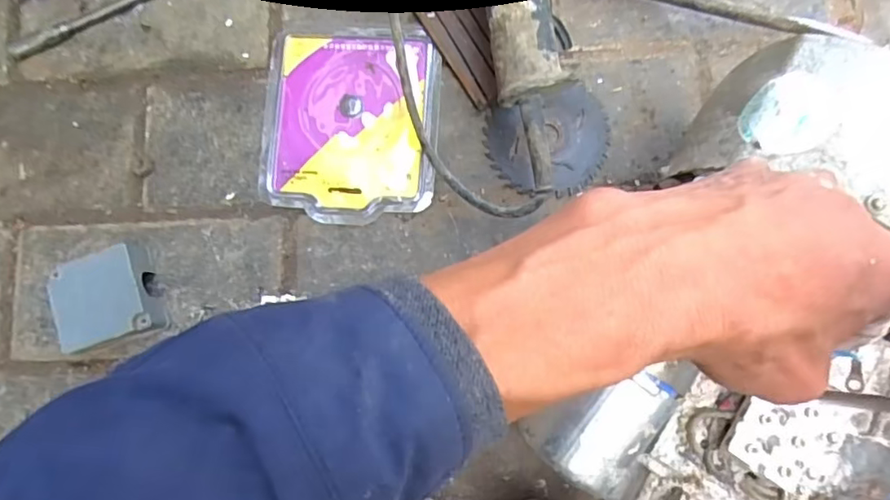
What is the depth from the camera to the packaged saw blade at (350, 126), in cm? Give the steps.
Edge pixels: (348, 28), (348, 225)
True span across the line of sight: about 16.8 cm
Apparent span = 225 - 28 = 197 px
Focal length: about 570 px
Distance from the camera = focal length * true span / apparent span = 570 * 16.8 / 197 = 48.6 cm
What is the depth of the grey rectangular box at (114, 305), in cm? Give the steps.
Edge pixels: (48, 302), (152, 271)
True span across the line of sight: about 8.6 cm
Apparent span = sqrt((152 - 48)^2 + (302 - 271)^2) = 109 px
Distance from the camera = focal length * true span / apparent span = 570 * 8.6 / 109 = 45.0 cm
